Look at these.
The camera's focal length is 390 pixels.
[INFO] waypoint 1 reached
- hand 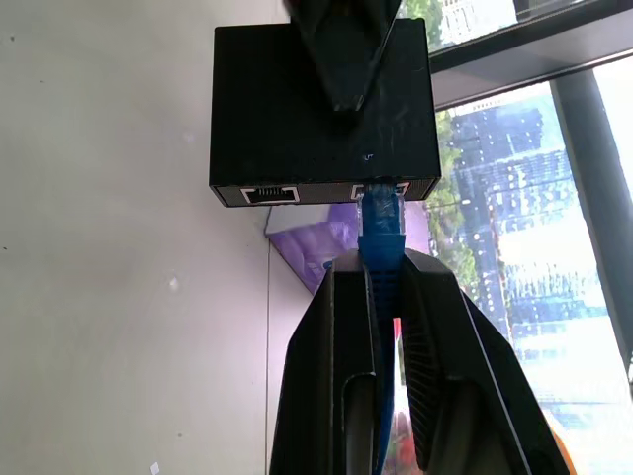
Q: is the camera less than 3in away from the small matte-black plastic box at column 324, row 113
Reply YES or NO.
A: NO.
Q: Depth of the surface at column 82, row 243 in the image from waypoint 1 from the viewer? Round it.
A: Estimated at 7in.
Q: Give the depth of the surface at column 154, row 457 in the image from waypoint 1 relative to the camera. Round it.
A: 8in or so.
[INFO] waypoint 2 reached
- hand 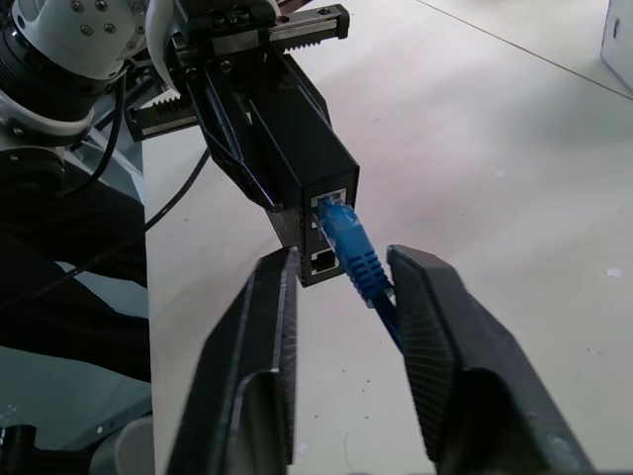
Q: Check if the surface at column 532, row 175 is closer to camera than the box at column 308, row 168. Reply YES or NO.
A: NO.
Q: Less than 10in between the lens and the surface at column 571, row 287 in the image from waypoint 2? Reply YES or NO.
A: YES.
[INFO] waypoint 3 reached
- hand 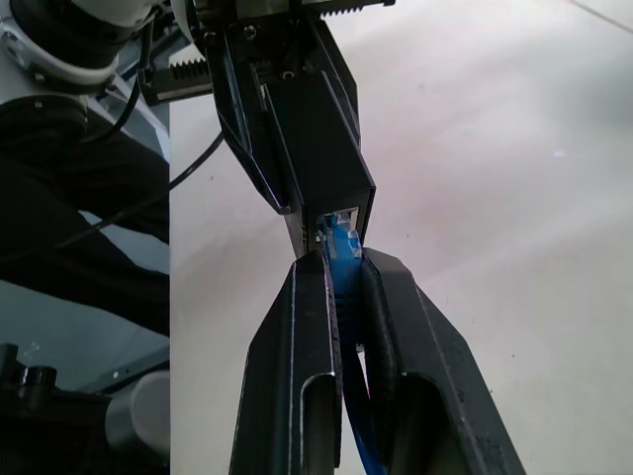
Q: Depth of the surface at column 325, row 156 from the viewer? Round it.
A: Somewhere near 4in.
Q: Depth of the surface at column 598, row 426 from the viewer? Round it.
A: Close to 6in.
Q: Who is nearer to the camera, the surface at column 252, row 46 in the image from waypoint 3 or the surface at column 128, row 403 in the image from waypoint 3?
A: It's the surface at column 252, row 46 in the image from waypoint 3.
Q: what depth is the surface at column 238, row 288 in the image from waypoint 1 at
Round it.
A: Its depth is about 12in.
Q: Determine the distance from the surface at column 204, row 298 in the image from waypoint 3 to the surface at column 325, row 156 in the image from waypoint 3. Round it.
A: Looks like 9in.
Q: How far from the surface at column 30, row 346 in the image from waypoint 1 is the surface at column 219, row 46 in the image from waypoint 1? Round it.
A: I get 5in.
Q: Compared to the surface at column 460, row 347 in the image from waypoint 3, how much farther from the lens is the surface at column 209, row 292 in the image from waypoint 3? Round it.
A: Estimated 9in.
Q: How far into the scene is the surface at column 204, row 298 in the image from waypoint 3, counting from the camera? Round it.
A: 11in from the camera.
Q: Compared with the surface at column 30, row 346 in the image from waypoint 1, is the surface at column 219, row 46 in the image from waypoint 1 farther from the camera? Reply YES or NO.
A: NO.
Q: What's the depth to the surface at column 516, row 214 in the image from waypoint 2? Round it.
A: 9in or so.
